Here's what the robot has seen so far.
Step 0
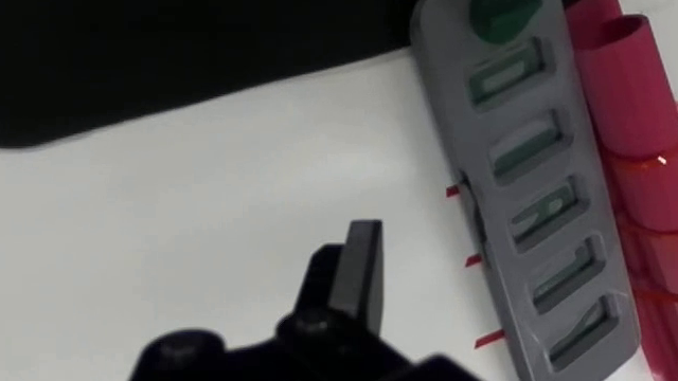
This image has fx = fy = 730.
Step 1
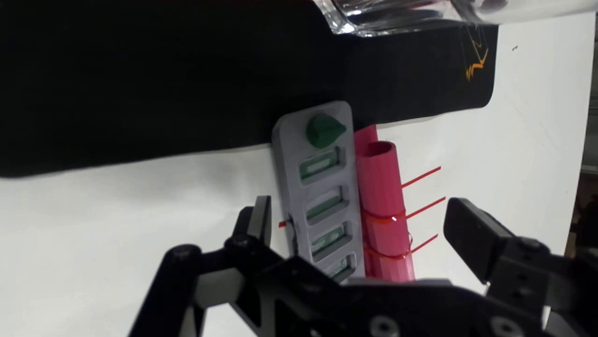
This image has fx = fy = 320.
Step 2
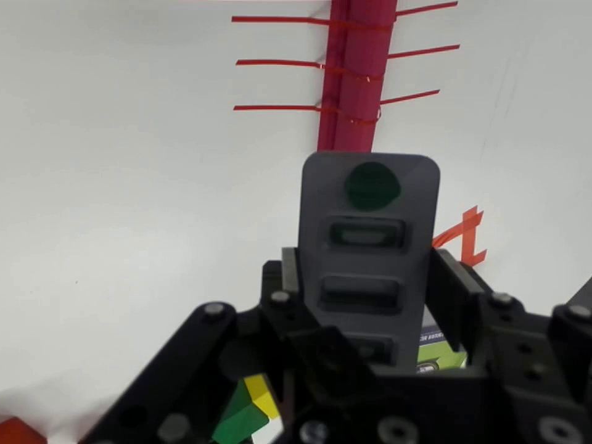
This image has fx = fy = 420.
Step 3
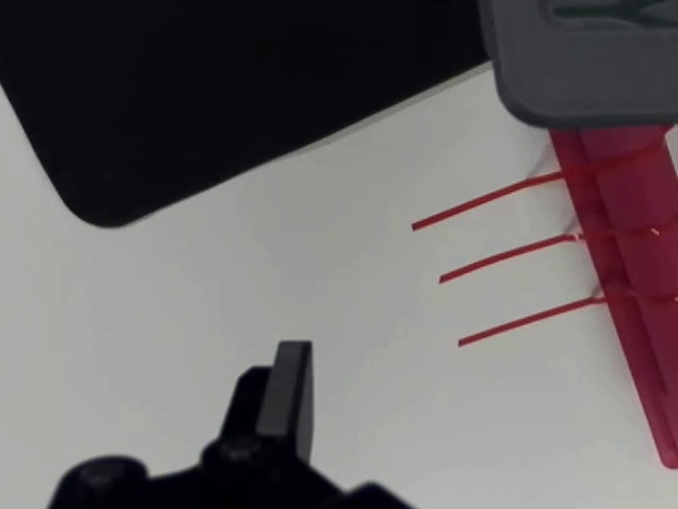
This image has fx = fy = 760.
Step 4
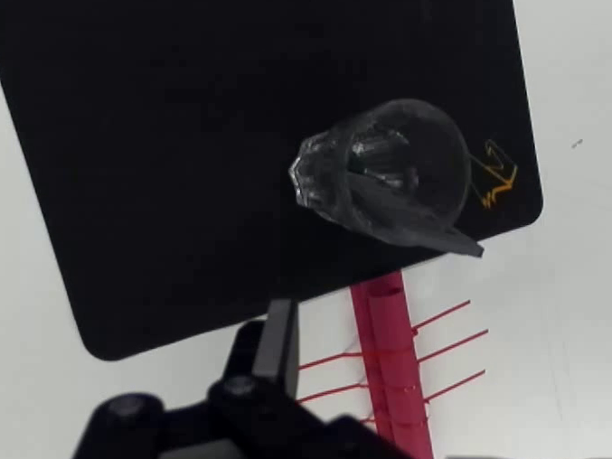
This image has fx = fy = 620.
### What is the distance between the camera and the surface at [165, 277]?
About 41.2 centimetres

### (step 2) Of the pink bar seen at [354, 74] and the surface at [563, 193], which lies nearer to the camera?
The pink bar seen at [354, 74]

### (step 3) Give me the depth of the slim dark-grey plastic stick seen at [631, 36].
About 13.0 centimetres

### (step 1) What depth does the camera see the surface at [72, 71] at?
About 11.0 centimetres

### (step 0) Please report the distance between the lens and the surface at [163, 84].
About 18.0 centimetres

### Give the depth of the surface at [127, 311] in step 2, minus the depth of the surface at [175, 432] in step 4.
22.1 centimetres

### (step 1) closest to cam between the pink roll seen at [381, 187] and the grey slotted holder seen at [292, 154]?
The grey slotted holder

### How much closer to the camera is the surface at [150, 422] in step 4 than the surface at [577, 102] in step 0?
11.5 centimetres

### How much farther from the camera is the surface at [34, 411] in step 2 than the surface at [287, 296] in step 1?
26.3 centimetres

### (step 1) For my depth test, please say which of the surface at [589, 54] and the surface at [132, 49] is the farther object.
The surface at [589, 54]

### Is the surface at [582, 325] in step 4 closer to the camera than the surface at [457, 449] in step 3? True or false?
False

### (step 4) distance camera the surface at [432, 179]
About 35.3 centimetres

